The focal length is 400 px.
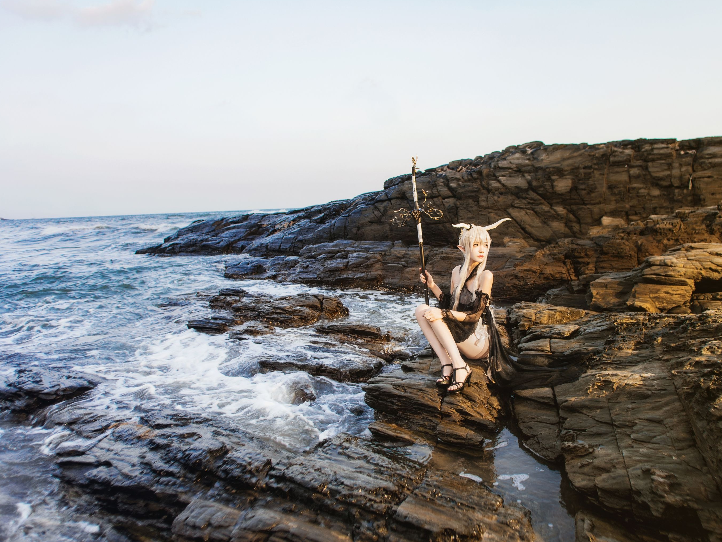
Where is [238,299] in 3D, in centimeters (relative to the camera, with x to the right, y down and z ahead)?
(-409, 99, 1471)

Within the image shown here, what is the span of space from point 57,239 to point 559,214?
162 ft

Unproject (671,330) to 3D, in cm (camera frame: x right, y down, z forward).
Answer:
(420, 80, 488)

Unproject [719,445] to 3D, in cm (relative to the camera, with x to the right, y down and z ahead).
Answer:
(289, 140, 285)

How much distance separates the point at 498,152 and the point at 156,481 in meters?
21.3

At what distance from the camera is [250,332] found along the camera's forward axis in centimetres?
1132

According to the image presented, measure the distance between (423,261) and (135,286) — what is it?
17.6 m

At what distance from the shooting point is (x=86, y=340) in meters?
11.7

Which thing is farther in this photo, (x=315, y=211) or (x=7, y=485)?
(x=315, y=211)

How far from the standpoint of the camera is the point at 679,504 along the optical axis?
2.97 metres

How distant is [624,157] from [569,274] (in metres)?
8.27

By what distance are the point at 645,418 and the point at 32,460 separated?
7703 millimetres

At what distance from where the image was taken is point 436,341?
17.3ft

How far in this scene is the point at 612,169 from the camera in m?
17.8

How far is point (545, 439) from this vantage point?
4.64 meters

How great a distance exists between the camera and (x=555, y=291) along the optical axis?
12105mm

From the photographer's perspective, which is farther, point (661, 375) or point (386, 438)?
point (386, 438)

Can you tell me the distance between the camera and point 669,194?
1662 centimetres

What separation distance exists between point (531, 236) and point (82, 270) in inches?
933

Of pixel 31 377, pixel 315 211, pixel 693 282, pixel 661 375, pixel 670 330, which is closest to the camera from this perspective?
pixel 661 375

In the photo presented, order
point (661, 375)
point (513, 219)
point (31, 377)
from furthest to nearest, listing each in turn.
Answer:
point (513, 219), point (31, 377), point (661, 375)

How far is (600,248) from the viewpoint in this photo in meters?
13.2

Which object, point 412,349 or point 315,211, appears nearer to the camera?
point 412,349
